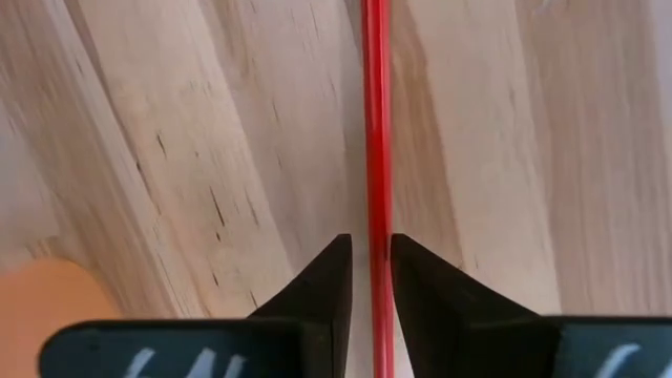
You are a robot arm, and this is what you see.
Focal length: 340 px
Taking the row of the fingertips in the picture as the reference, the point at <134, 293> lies below it.
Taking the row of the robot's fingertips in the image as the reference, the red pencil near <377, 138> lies above it.
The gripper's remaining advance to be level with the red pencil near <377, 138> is 0.3 in.
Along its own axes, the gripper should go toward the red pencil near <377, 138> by 0.0 in right and 1.3 in up.
